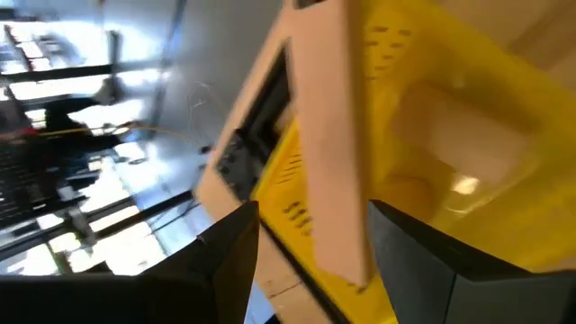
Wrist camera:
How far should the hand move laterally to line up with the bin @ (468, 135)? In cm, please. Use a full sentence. I need to move sideways to line up with the bin @ (468, 135), and the move is 7.4 centimeters right.
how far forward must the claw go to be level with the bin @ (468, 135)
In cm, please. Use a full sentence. The approach-axis offset between the TCP and the bin @ (468, 135) is 3.7 centimeters.
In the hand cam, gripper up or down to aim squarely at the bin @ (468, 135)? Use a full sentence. To be aimed dead at the bin @ (468, 135), I should move in my camera view up.
